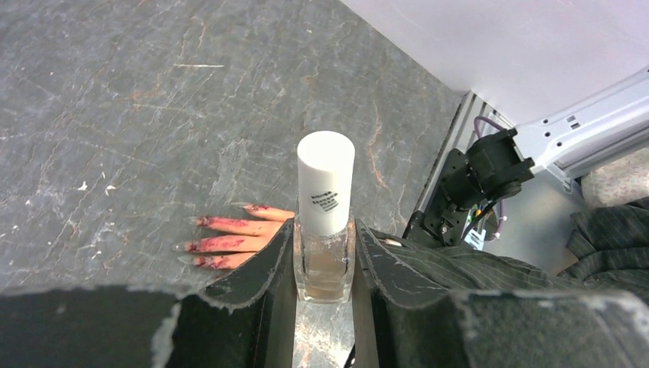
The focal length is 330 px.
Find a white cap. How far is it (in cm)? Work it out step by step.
Location: (325, 149)
Edge pixels: (298, 183), (350, 183)
Size in the image = 350 − 298 = 52 px
True size ≈ 1.4 cm
Depth = focal length × true size ÷ size in the image = 330 × 1.4 ÷ 52 = 8.9 cm
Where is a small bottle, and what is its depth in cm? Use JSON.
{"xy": [323, 231], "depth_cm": 10.3}
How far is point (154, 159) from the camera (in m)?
0.39
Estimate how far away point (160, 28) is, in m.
0.48
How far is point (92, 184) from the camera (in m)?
0.36
